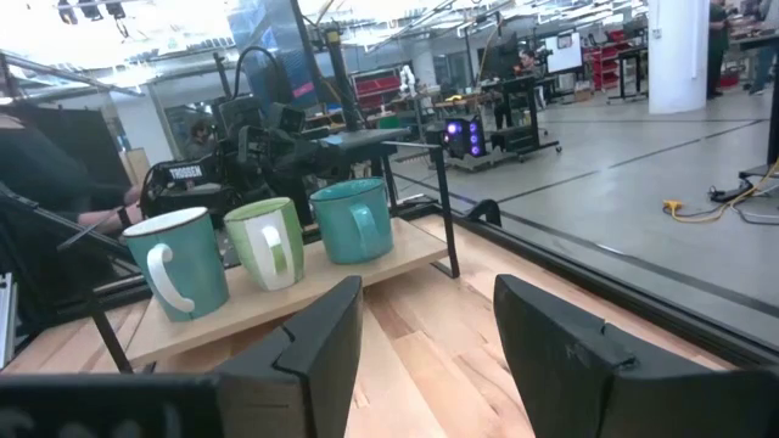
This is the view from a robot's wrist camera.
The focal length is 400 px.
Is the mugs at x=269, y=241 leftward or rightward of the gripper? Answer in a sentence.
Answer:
From the hand's current position, the mugs at x=269, y=241 are to the left.
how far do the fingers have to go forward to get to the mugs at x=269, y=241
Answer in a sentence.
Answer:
Ignoring sideways offset, the mugs at x=269, y=241 are ahead of the fingertips along the gripper's pointing direction by 32.5cm.
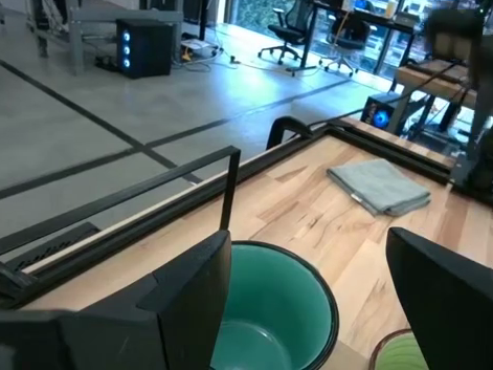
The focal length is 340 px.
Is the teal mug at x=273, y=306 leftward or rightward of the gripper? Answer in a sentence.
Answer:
From the hand's current position, the teal mug at x=273, y=306 is to the left.
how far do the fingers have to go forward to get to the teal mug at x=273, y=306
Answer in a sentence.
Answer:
Ignoring sideways offset, the teal mug at x=273, y=306 is ahead of the fingertips along the gripper's pointing direction by 13.2cm.
